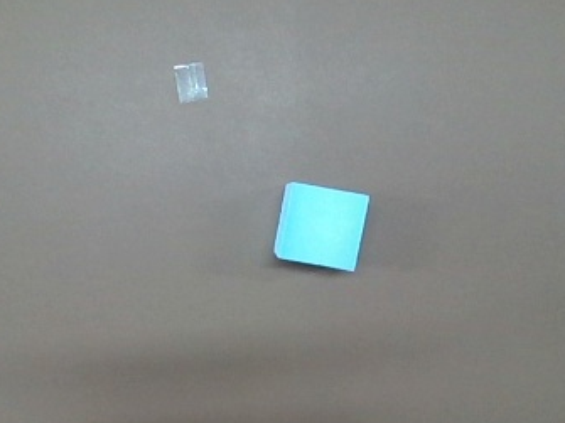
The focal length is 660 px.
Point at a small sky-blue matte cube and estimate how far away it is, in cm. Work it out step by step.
Position in the image: (319, 230)
Opposite edges: (281, 219), (361, 233)
Apparent span = sqrt((361 - 281)^2 + (233 - 219)^2) = 81 px
True span ≈ 6.6 cm
Distance from the camera = focal length * true span / apparent span = 660 * 6.6 / 81 = 53.8 cm
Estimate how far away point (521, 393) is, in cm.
58.0
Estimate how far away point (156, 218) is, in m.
0.553
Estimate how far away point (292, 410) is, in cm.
58.3
